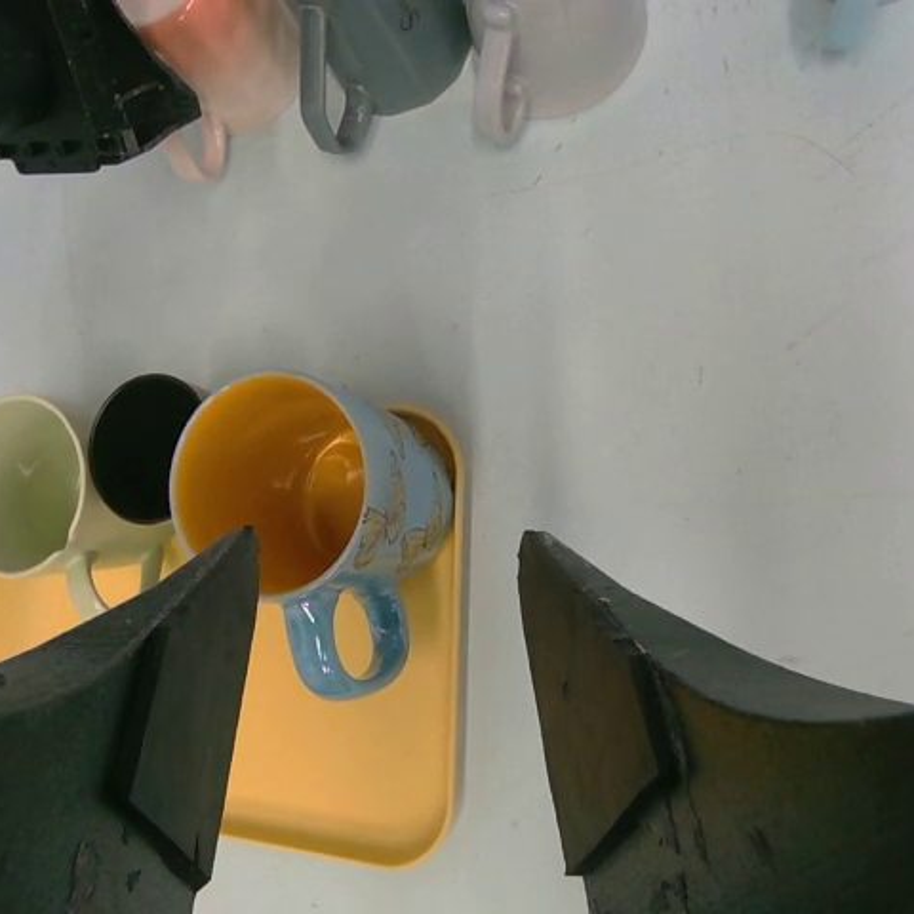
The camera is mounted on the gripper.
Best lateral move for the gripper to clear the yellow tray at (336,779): right.
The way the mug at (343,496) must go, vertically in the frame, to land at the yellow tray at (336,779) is down.
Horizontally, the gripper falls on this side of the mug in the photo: right
